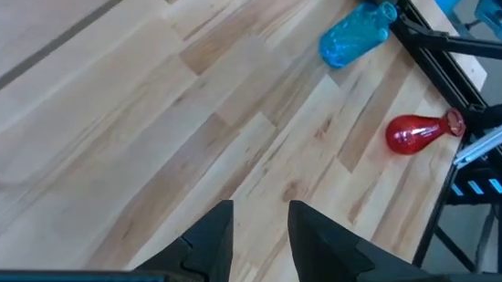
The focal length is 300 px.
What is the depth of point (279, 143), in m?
0.417
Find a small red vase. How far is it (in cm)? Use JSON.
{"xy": [413, 130], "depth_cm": 47.0}
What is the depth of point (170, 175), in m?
0.346
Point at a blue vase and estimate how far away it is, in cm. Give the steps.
Position in the image: (360, 31)
Endpoints: (346, 17), (371, 48)
Apparent size = √((371 - 346)² + (48 - 17)²) = 40 px
Real size ≈ 5.9 cm
Depth = focal length × real size / apparent size = 300 × 5.9 / 40 = 44.2 cm
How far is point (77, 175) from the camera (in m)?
0.306
